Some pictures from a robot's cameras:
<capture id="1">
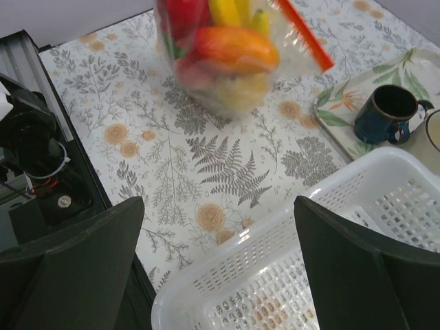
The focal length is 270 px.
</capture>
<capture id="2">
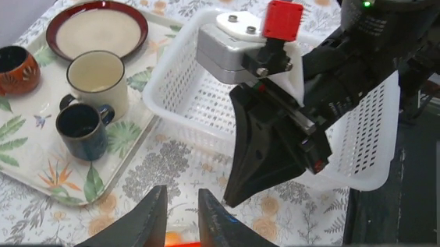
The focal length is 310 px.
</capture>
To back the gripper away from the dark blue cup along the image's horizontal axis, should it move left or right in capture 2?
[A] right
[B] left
[A]

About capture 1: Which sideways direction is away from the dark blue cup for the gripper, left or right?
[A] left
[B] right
[A]

